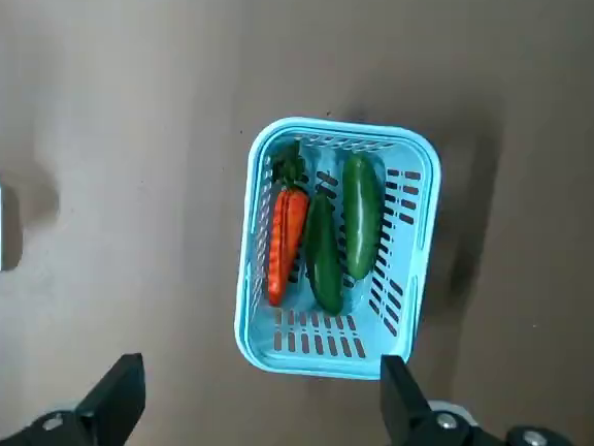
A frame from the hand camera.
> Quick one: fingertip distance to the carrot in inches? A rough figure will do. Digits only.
15
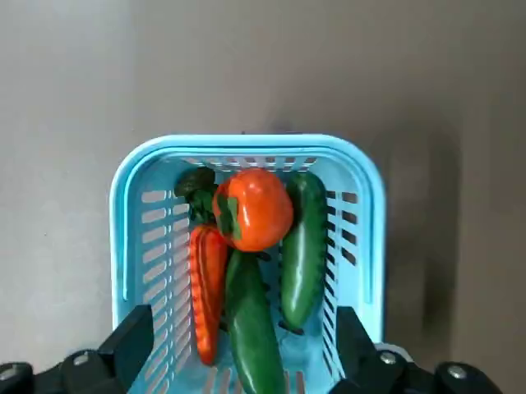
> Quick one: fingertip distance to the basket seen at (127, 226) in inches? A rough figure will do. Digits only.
5
